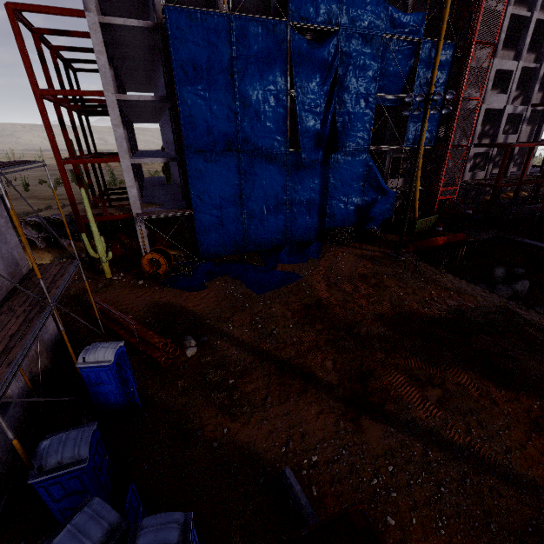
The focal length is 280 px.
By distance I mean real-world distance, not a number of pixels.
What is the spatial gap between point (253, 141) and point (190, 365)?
16608 mm

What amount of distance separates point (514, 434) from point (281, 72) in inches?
924

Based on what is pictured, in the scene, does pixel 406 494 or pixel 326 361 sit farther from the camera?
pixel 326 361

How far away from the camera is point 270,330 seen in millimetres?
14408

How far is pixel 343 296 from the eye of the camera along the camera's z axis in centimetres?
1743

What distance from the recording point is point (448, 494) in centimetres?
758

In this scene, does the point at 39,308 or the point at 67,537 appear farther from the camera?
the point at 39,308

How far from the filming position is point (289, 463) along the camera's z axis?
8.40 m

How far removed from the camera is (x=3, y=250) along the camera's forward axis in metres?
9.88

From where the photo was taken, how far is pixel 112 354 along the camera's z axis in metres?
9.54

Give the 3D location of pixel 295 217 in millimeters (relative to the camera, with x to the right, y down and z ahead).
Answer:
(2134, -4824, 24847)

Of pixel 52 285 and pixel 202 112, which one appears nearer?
pixel 52 285

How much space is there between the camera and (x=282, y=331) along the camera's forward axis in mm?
14283

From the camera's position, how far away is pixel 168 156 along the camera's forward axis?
22.3 meters

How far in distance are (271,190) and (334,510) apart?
20462 mm

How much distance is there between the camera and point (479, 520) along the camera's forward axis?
7044 millimetres

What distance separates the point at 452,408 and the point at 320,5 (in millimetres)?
25155

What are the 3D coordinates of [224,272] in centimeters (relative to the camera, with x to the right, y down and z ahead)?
(-352, 5, 2066)

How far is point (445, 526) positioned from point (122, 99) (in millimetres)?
25902

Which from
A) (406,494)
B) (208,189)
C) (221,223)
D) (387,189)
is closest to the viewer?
(406,494)

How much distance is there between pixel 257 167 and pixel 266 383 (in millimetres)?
16611

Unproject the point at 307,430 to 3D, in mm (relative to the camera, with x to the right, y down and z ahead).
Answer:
(1188, 5359, 9345)

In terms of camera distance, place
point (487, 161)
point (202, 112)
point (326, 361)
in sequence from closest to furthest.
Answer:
point (326, 361)
point (202, 112)
point (487, 161)
